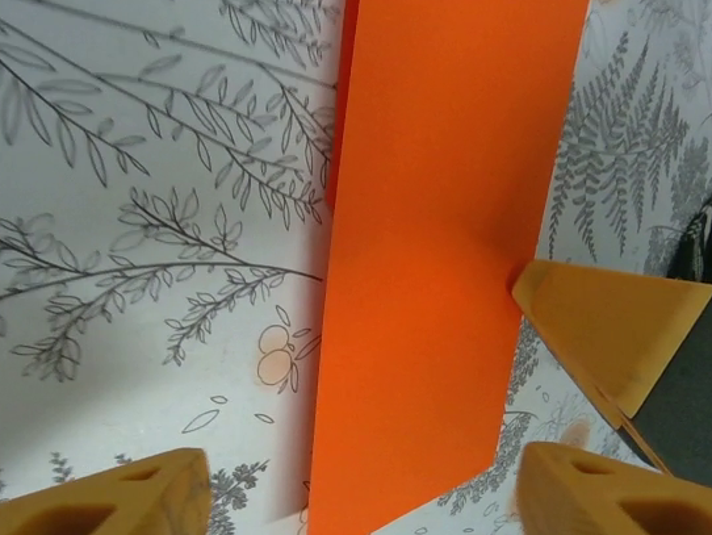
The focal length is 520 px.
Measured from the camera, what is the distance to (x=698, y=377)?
116 millimetres

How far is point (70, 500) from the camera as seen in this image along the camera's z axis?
0.071 meters

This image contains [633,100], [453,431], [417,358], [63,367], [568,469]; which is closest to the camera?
[568,469]

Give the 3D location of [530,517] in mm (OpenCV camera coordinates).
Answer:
(30, 43, 88)

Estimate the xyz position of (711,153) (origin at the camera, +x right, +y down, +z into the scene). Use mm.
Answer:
(222, -71, 322)

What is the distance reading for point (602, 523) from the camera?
0.063 metres

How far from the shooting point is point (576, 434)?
0.278 metres

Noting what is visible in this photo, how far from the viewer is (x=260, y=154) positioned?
0.117 metres

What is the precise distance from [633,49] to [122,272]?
227mm

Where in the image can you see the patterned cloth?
[135,225]

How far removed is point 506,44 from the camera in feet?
0.517

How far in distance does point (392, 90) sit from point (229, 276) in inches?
2.46

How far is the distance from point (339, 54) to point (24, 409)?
0.334 ft

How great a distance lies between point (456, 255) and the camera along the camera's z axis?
164 millimetres

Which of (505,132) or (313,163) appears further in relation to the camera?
(505,132)

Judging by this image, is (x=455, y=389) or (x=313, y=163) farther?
(x=455, y=389)

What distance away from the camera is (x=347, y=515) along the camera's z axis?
0.161 metres
